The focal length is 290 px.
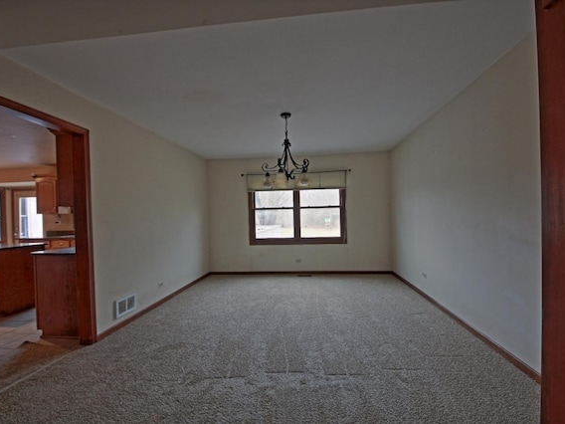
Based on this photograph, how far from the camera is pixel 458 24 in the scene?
71.3 inches

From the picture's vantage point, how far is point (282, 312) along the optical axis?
3.70 meters

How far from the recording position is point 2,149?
4683 millimetres

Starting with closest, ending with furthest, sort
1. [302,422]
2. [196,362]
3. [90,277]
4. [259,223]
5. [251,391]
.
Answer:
1. [302,422]
2. [251,391]
3. [196,362]
4. [90,277]
5. [259,223]

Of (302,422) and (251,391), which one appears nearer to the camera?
(302,422)

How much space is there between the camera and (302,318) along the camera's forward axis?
3.45 m

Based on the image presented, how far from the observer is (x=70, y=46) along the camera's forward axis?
79.7 inches

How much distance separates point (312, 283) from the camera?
16.8 ft

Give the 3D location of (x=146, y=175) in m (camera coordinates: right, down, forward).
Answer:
(-1.83, -0.49, 3.99)

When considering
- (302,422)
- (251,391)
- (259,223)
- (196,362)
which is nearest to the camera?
(302,422)

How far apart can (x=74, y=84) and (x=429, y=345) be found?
3.99 metres

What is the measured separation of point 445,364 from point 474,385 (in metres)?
0.29

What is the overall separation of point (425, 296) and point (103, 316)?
4.03 metres

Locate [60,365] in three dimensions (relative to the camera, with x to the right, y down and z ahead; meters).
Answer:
(-1.92, 1.33, 2.57)

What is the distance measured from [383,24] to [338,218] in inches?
170

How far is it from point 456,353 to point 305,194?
4.01 metres

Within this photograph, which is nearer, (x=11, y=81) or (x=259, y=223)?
(x=11, y=81)

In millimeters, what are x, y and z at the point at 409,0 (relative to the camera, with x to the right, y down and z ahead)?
(529, -879, 1191)

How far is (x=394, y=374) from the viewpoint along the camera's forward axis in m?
2.21

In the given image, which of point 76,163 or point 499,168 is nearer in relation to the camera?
point 499,168

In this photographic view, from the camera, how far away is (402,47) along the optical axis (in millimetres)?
2058

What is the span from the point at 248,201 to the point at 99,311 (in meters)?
3.41

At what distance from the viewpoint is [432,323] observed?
3.15 m
